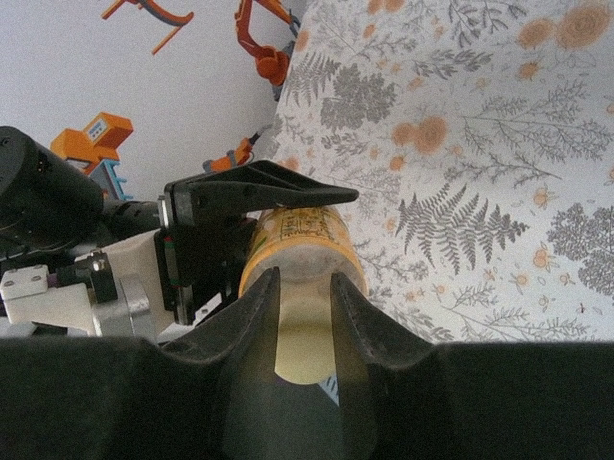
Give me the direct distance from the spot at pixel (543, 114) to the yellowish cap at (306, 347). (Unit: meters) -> I get 0.358 metres.
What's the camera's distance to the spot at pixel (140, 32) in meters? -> Roughly 0.618 metres.
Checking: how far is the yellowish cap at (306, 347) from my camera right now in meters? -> I'd say 0.140 metres.
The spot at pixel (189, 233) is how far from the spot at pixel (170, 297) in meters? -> Around 0.039 metres, point to point.
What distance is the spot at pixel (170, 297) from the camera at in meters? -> Its depth is about 0.220 metres.
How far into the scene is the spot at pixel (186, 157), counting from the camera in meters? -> It's roughly 0.737 metres from the lens.
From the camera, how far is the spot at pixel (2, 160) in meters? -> The spot at pixel (2, 160) sits about 0.200 metres away.
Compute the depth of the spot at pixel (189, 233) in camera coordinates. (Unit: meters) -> Its depth is about 0.218 metres.
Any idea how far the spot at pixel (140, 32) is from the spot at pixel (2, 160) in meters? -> They're about 0.522 metres apart.
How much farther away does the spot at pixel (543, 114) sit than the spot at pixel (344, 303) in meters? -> My estimate is 0.261 metres.
